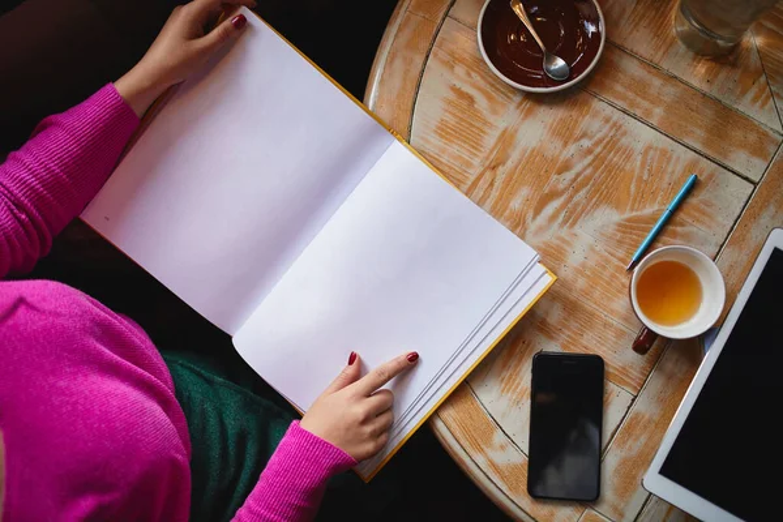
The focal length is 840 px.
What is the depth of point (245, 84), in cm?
83.2
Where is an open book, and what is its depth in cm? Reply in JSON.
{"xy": [313, 231], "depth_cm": 85.0}
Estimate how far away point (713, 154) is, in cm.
80.1
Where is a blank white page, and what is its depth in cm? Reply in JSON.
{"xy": [236, 176], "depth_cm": 84.5}
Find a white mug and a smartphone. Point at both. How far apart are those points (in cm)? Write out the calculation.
White mug: pixel (706, 285), depth ≈ 77.3 cm
Smartphone: pixel (565, 426), depth ≈ 78.6 cm
Offset across the image ≈ 18.4 cm
Depth offset = 78.6 - 77.3 = 1.3 cm
Straight-line distance = sqrt(offset across the image^2 + depth offset^2) = sqrt(18.4^2 + 1.3^2) = 18.4 cm
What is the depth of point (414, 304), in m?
0.82
